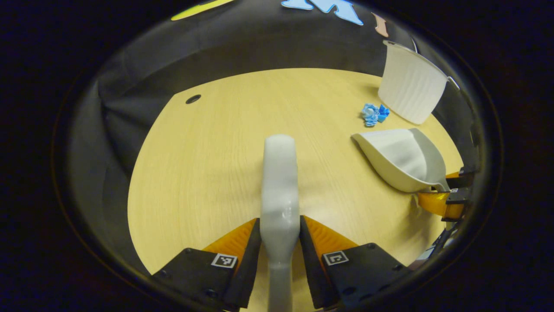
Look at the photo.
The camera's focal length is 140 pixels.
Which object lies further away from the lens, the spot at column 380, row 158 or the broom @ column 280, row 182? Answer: The spot at column 380, row 158.
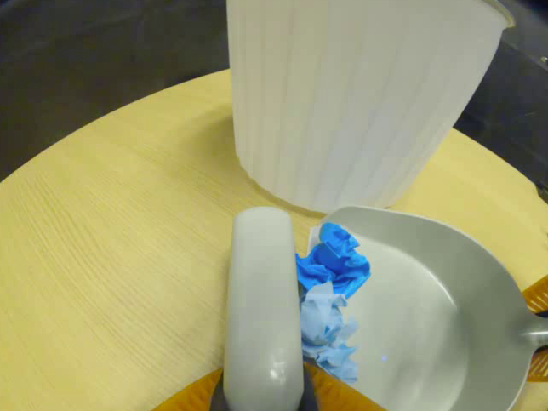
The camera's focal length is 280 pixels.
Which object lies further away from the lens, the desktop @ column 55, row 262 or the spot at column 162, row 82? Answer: The spot at column 162, row 82.
